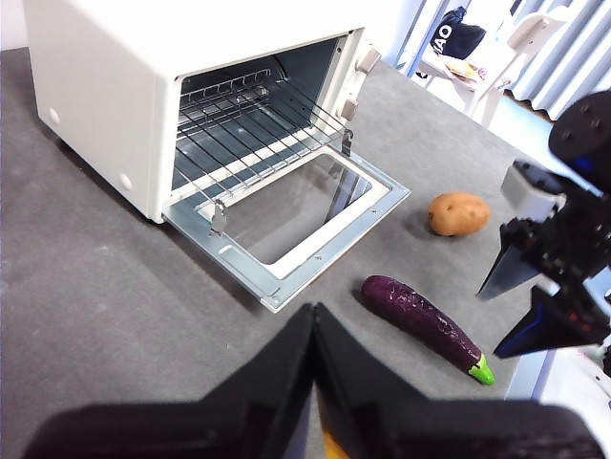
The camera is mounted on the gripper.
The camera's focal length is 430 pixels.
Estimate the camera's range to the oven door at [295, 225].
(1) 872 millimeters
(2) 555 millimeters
(2) 555 millimeters

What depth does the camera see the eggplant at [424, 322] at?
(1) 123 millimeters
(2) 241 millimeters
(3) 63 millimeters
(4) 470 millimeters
(4) 470 millimeters

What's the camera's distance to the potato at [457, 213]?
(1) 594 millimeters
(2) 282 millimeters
(1) 594 millimeters

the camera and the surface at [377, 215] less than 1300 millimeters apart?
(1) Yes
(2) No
(1) Yes

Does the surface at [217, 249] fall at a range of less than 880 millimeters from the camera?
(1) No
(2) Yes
(2) Yes

